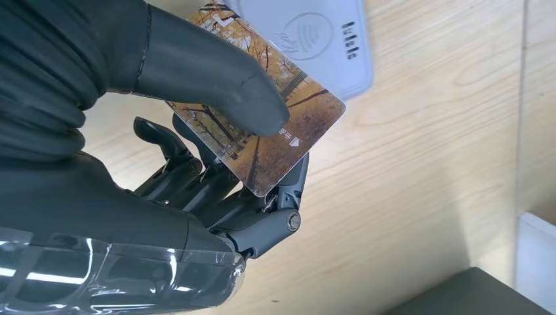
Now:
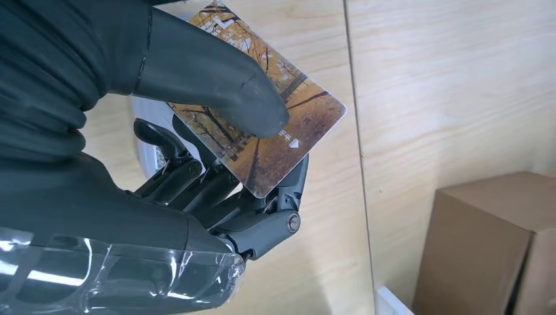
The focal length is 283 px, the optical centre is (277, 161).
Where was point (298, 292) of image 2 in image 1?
[434, 219]
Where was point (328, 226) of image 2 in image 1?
[473, 142]
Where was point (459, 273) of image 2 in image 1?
out of view
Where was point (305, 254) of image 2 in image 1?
[445, 176]
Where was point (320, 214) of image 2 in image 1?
[466, 128]
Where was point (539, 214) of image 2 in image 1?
out of view
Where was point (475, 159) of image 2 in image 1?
out of view
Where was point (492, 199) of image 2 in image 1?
out of view
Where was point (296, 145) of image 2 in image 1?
moved
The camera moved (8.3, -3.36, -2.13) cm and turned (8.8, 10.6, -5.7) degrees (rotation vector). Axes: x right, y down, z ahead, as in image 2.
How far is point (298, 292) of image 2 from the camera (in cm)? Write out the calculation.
Same point in image 1: (434, 219)
Lens distortion: small
Corrected for the turn = (434, 219) rotated by (-8.8, -10.6, 5.7) degrees = (369, 272)
Shift in x = 369 - 298 = 71 px
Pixels from centre = 369 - 277 = 92 px
Depth = (focal length × move right - pixels from centre × move ahead) / shift = (283 × 8.3 - 92 × (-2.13)) / 71 = (2348.9 - (-195.96)) / 71 = 2544.86 / 71 = 35.8 cm
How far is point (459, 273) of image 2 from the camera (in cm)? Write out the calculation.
Same point in image 1: out of view, so can't triangulate
Depth ≈ 37.5 cm
